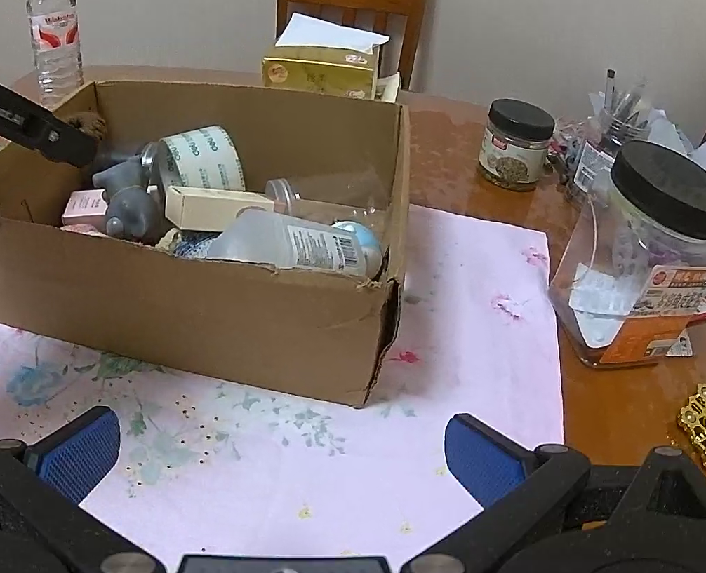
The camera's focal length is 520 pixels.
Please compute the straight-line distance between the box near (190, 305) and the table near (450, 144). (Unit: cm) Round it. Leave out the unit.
43
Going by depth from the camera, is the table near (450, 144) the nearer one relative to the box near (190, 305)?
nope
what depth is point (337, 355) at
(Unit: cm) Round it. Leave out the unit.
28
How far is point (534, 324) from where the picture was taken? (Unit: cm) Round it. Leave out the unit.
39
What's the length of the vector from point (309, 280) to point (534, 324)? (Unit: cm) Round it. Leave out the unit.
22
